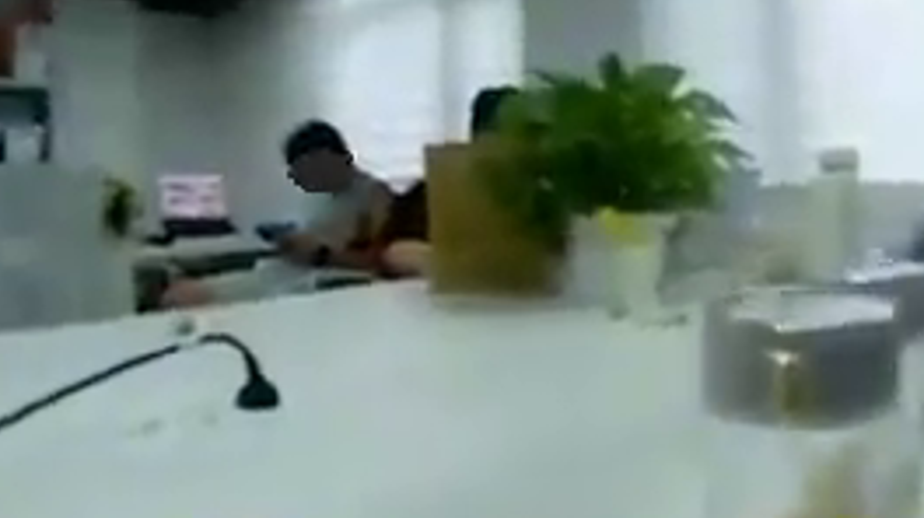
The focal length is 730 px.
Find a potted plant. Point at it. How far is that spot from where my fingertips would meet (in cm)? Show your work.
Where the fingertips would meet: pixel (559, 504), depth ≈ 12.4 cm
Potted plant: pixel (614, 148), depth ≈ 102.4 cm
Ahead = object depth − fingertip depth = 102.4 − 12.4 = 90.0 cm
Right of the fingertips ≈ 5.9 cm
Down from the fingertips ≈ -15.6 cm
Distance = √(ahead² + right² + down²) = √(90.0² + 5.9² + (-15.6)²) = 91.5 cm
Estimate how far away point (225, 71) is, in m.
5.24
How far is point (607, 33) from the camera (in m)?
3.05
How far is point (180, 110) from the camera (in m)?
4.81
